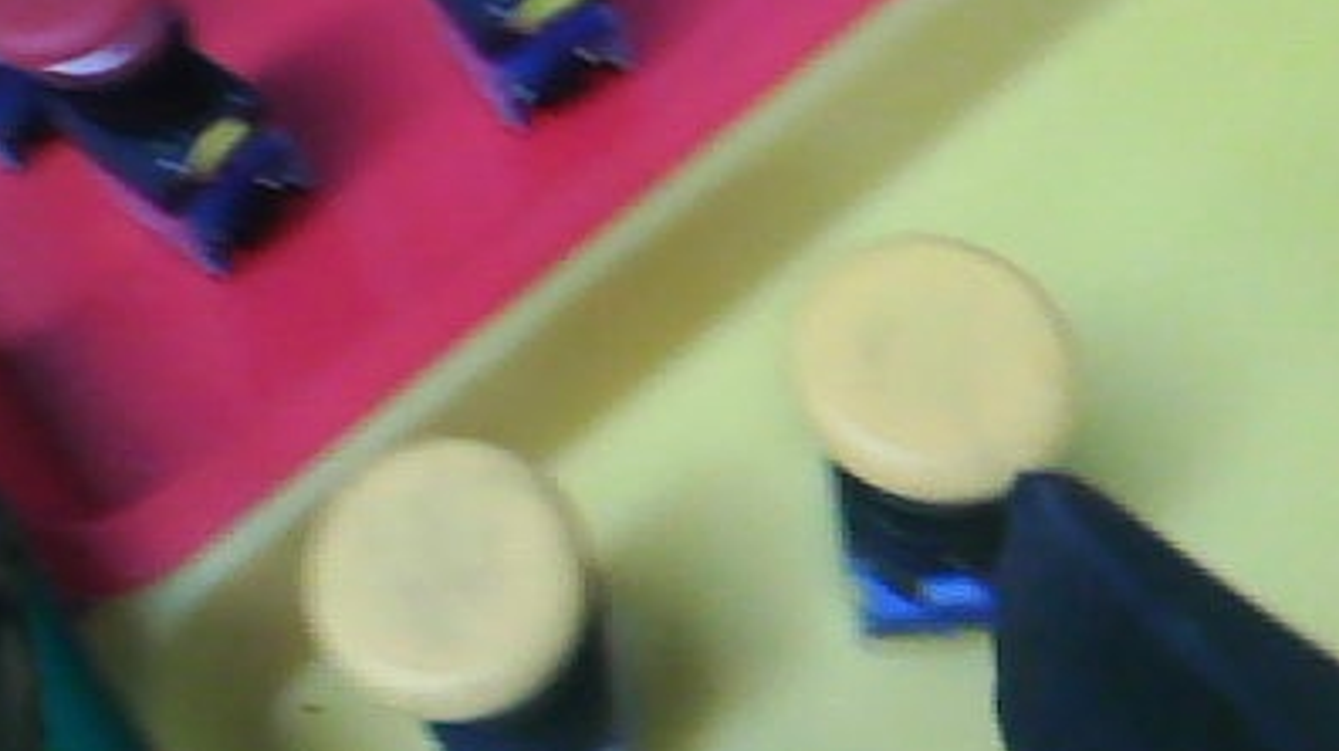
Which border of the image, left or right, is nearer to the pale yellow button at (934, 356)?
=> right
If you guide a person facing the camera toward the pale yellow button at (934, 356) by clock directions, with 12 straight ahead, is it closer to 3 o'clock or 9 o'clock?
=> 9 o'clock
